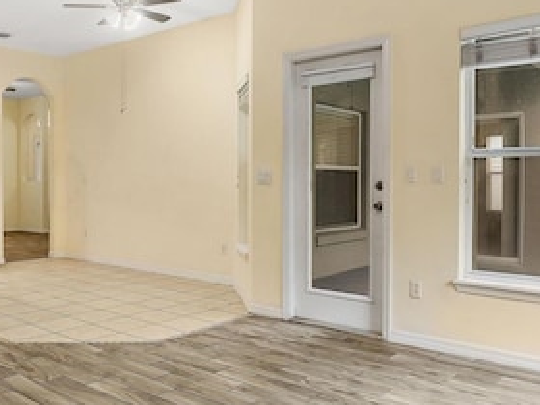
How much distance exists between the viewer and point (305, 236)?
14.6ft

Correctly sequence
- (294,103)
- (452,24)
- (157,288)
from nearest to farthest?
(452,24) < (294,103) < (157,288)

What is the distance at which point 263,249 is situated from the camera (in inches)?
180

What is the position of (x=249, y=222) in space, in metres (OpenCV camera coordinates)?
(-0.21, 0.17, 4.69)

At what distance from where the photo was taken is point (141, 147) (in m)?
6.61

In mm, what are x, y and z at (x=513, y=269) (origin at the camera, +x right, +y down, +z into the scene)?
(1533, 423, 3737)

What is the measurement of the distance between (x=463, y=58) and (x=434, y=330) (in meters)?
1.79

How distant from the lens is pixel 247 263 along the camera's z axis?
4924 mm

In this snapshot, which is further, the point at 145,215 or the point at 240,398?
the point at 145,215

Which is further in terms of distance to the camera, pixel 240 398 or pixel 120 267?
pixel 120 267

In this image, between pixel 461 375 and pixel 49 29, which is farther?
pixel 49 29

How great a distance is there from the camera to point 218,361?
11.1 feet

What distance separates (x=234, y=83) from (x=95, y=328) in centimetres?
302

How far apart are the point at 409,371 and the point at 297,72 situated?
7.79 ft

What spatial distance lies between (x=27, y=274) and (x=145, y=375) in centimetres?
377

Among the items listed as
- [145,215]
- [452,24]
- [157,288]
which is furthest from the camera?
[145,215]

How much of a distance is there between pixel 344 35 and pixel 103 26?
3.30 metres

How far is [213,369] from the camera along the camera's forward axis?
10.7 feet

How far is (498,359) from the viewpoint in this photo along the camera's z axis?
3.55 metres

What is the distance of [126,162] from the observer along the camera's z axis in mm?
6811

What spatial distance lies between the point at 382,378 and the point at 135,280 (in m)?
3.52

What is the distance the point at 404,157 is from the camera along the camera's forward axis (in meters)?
3.86

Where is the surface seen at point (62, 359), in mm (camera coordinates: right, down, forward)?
(-1328, 998, 3261)
